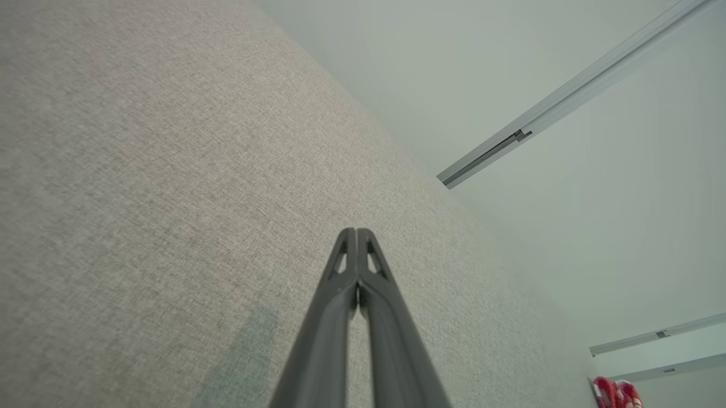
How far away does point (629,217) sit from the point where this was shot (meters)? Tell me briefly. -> Along the camera's viewing axis, point (629,217) is 0.754 m out.
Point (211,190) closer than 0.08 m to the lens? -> No.
